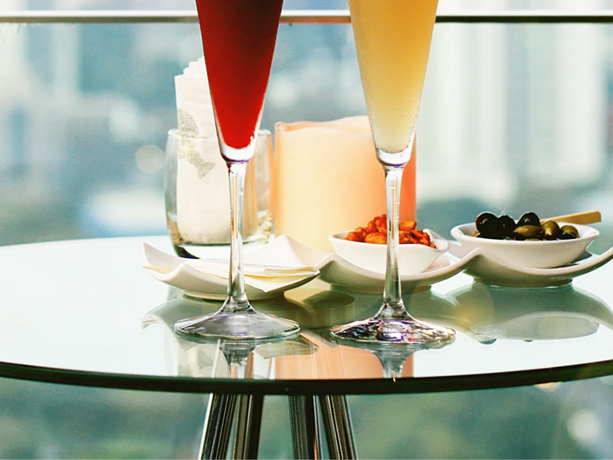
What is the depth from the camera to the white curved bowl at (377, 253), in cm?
137.8
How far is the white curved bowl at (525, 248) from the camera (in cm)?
140.6
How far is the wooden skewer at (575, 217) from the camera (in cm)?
148.8
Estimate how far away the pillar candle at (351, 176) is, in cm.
147.5
